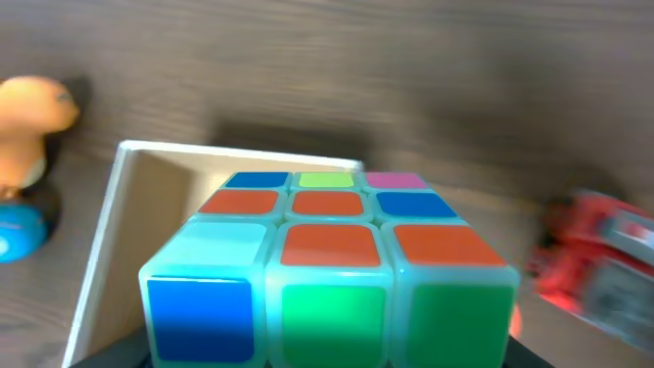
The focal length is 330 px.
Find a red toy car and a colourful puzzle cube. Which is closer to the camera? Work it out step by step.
Red toy car: pixel (591, 265), depth: about 22.5 cm
Colourful puzzle cube: pixel (328, 269), depth: about 5.0 cm
Comparison: 5.0 < 22.5
Answer: colourful puzzle cube
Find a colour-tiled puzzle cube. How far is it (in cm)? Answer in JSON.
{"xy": [289, 286], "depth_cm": 5.0}
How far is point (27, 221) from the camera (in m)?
0.331
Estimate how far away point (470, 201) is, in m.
0.301
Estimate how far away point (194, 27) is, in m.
0.389
